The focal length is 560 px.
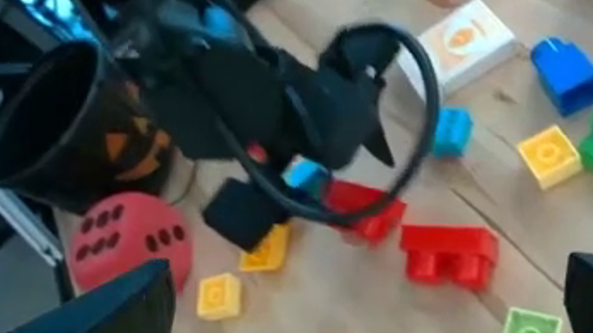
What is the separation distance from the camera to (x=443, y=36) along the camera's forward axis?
493 millimetres

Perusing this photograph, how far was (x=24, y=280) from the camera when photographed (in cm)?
70.0

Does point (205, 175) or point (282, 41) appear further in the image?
point (282, 41)

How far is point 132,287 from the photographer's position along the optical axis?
9.0cm

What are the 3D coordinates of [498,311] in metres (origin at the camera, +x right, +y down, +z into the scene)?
(0.137, 0.099, 0.366)

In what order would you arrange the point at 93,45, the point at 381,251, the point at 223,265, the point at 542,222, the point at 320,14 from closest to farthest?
the point at 542,222, the point at 381,251, the point at 223,265, the point at 93,45, the point at 320,14

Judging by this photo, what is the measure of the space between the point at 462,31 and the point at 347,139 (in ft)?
0.705

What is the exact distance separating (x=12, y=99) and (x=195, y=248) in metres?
0.277

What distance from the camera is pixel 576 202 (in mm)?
375

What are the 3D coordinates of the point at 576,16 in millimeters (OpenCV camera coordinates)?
(232, -125, 452)

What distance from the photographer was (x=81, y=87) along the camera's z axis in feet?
2.129

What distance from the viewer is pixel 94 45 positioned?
584 millimetres

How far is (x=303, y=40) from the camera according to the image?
63.0 centimetres

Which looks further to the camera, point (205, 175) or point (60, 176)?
point (205, 175)

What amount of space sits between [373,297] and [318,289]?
0.051m

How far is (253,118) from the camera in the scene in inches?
11.24

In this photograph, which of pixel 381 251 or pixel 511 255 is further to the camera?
pixel 381 251

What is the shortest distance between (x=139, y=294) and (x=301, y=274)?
0.387 metres

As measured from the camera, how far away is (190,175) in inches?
24.06

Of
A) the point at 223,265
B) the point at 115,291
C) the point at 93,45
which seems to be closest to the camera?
the point at 115,291

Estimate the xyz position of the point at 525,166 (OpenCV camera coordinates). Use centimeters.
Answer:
(17.2, 0.0, 41.0)

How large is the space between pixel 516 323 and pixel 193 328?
0.287 m

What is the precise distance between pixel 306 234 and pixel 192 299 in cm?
12.8
